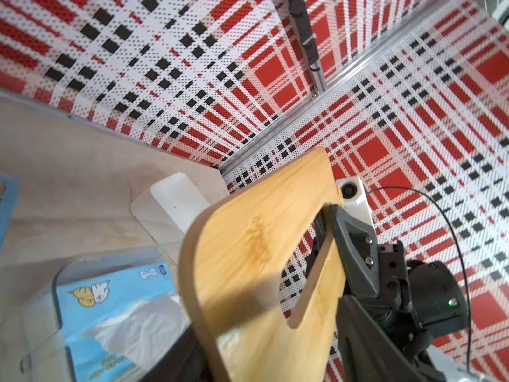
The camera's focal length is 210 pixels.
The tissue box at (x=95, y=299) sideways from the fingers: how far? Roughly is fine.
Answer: left 0.20 m
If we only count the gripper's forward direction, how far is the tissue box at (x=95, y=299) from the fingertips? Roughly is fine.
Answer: around 0.09 m
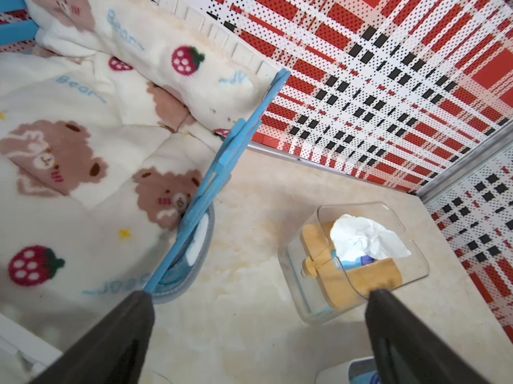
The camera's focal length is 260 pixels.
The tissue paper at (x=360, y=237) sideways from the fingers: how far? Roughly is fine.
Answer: right 0.15 m
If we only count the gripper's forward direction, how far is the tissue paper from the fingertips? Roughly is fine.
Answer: around 0.23 m
